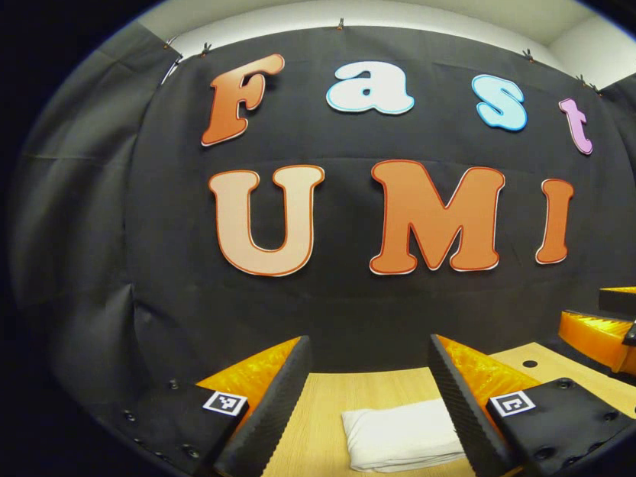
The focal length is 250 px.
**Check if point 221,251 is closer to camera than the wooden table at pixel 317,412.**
No.

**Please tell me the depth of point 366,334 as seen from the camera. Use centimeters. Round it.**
52 cm.

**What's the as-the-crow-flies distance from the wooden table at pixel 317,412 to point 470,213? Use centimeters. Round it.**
59 cm.

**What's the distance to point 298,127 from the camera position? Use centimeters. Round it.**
48 cm.

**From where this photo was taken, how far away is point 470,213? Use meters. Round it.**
0.45 m.

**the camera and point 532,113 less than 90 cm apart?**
Yes.

